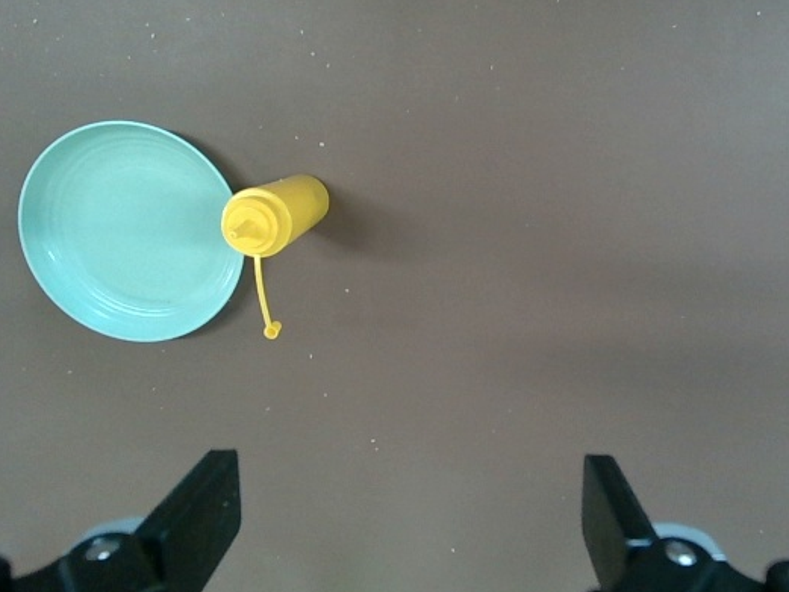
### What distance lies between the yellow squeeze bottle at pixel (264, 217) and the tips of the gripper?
about 26.6 centimeters

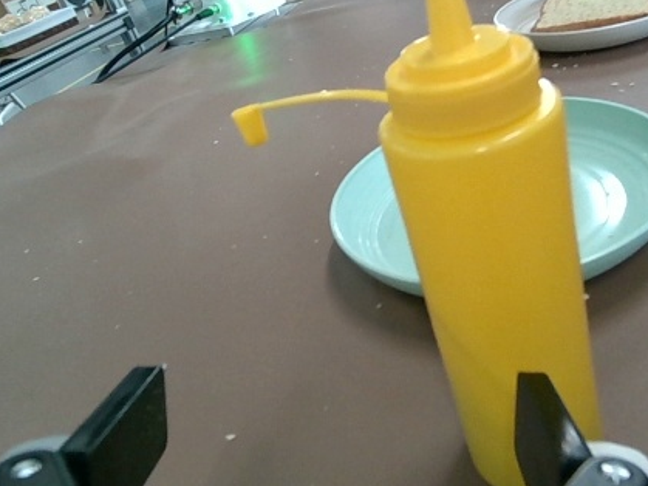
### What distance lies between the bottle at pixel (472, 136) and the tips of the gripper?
about 7.8 centimeters

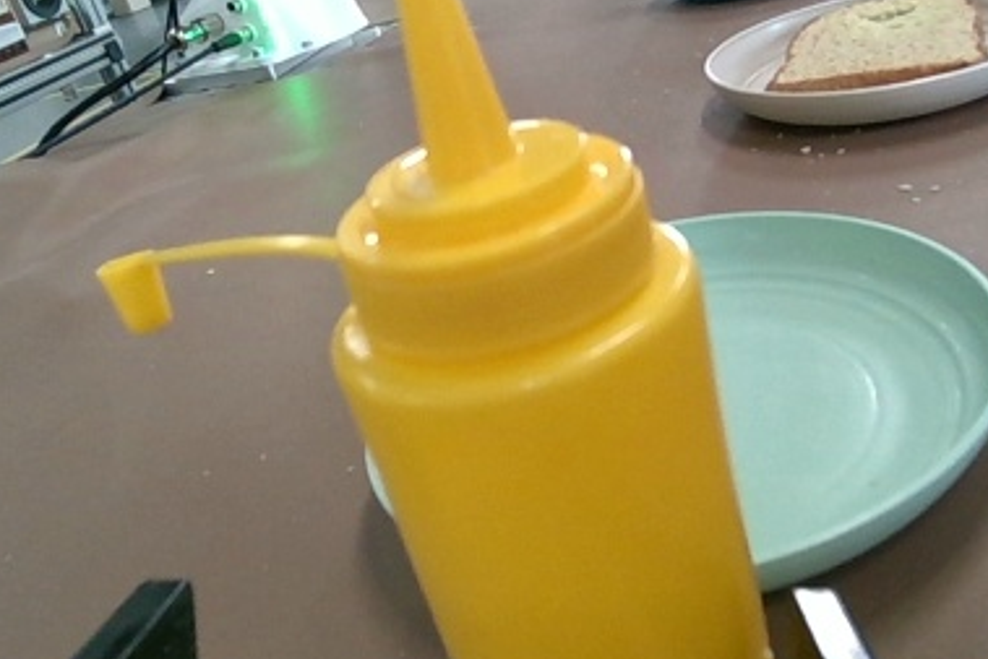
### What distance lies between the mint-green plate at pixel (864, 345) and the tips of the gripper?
about 19.8 centimeters

